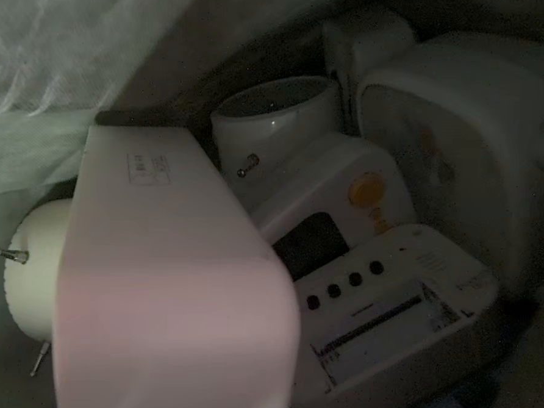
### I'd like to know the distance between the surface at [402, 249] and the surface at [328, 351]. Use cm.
~5.3 centimetres

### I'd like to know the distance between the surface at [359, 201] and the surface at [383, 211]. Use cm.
~1.3 centimetres

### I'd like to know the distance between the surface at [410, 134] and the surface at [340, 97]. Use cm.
~5.2 centimetres

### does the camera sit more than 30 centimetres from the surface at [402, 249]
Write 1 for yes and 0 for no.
0

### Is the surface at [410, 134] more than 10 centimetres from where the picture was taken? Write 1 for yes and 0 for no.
1

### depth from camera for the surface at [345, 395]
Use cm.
~15.7 centimetres

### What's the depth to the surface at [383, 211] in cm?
~19.9 centimetres

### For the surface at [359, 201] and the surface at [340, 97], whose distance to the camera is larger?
the surface at [340, 97]

